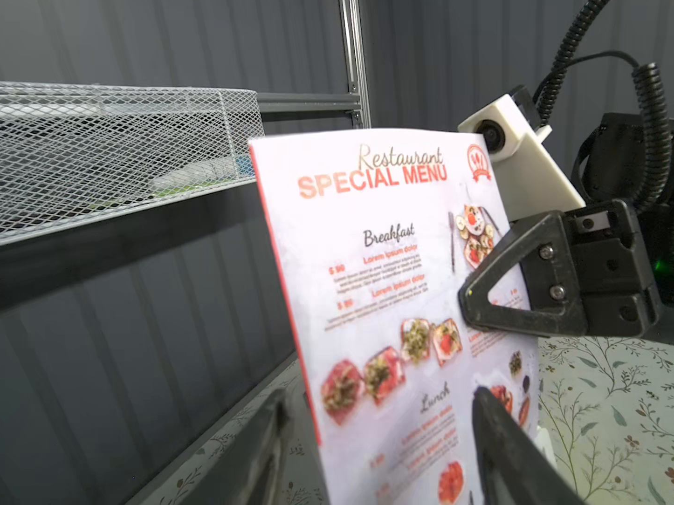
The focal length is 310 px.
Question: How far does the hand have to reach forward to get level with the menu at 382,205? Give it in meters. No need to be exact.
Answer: roughly 0.06 m

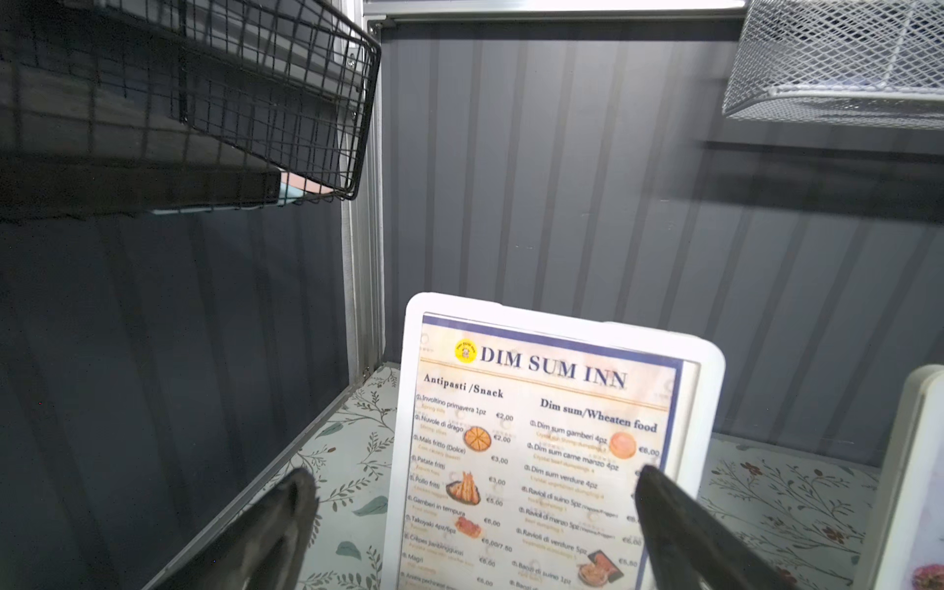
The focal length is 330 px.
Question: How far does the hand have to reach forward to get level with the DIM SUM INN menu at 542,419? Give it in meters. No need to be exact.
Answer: roughly 0.07 m

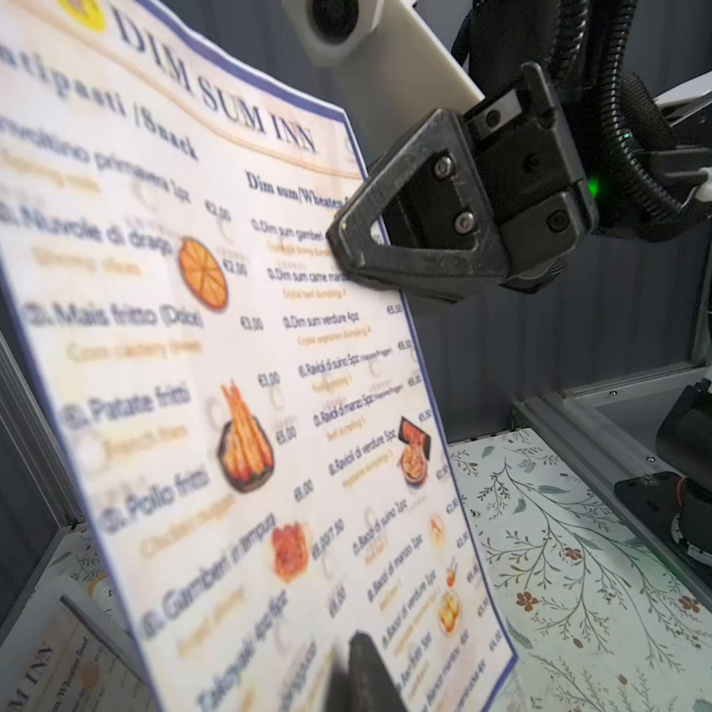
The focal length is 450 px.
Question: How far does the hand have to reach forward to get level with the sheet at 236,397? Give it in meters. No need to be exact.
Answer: roughly 0.02 m

